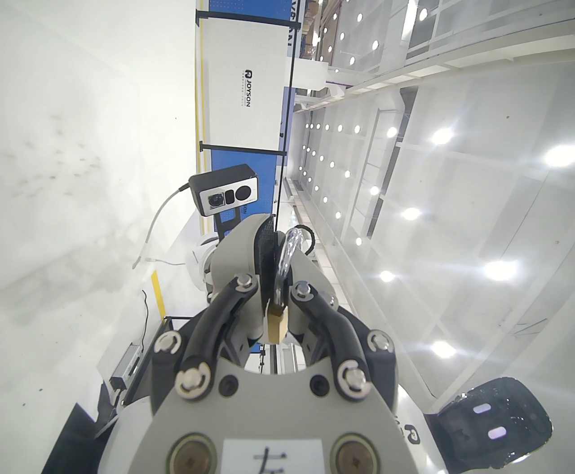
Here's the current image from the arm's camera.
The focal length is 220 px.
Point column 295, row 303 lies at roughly 0.09 metres from the camera.
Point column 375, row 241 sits 5.39 metres from the camera.
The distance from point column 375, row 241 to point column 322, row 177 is 3.07 metres.
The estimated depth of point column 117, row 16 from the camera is 0.22 metres.
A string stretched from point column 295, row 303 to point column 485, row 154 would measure 4.84 metres.
